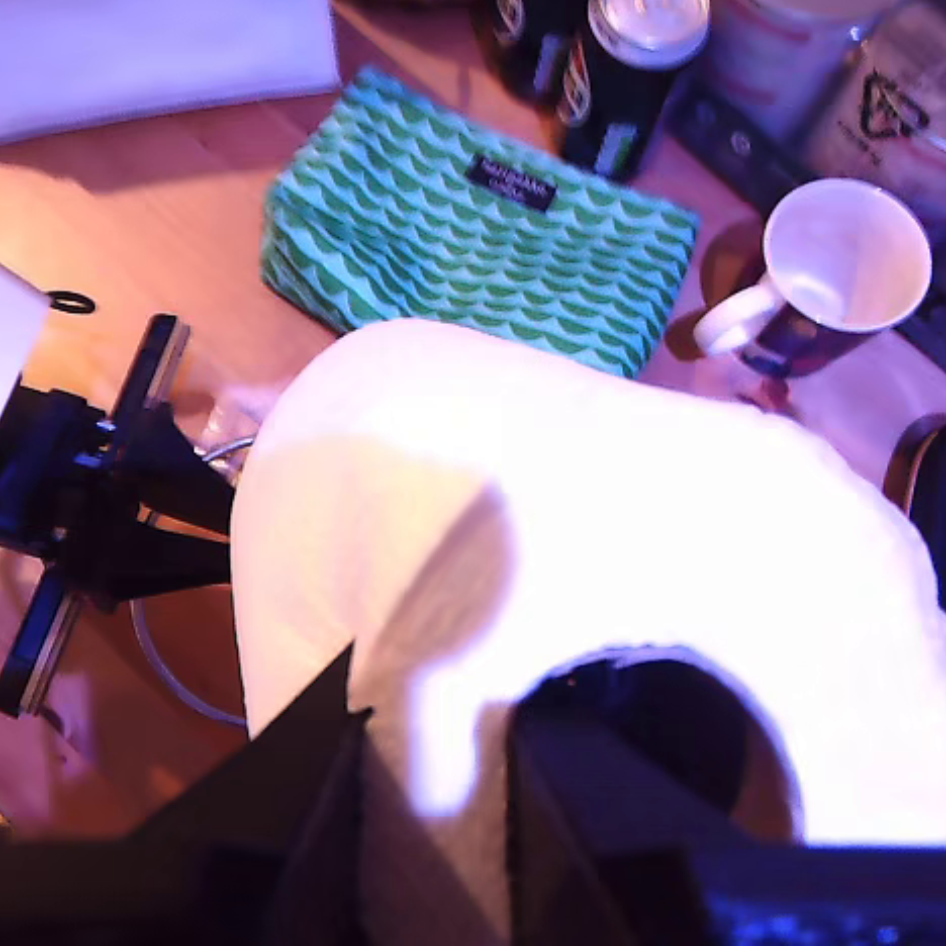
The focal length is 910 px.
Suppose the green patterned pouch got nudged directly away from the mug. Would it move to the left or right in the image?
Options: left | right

left

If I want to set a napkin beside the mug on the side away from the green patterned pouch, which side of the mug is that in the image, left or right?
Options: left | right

right

